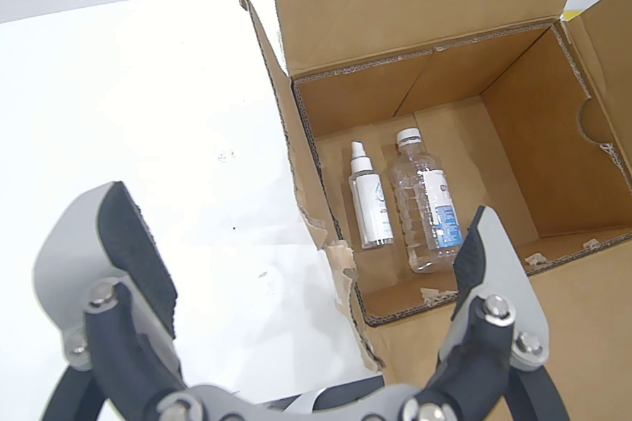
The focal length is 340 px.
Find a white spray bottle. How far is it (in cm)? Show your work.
Location: (370, 206)
Edges: (357, 141), (378, 245)
Span in pixels = √((378 − 357)² + (245 − 141)²) = 106 px
Physical span ≈ 13.7 cm
Distance from the camera = focal length × physical span ÷ span in pixels = 340 × 13.7 ÷ 106 = 43.9 cm
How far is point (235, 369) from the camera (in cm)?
40.7
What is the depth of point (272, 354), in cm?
41.3
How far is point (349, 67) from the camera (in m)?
0.329
